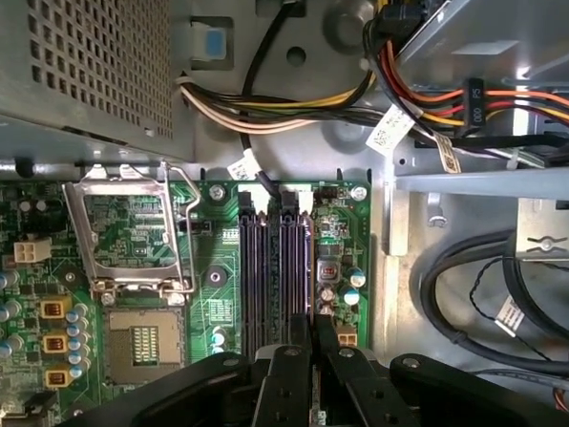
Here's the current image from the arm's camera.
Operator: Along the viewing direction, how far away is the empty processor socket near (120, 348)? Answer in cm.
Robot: 19.6 centimeters
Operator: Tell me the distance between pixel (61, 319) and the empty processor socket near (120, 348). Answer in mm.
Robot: 33 millimeters
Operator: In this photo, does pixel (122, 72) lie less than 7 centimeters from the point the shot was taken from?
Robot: no
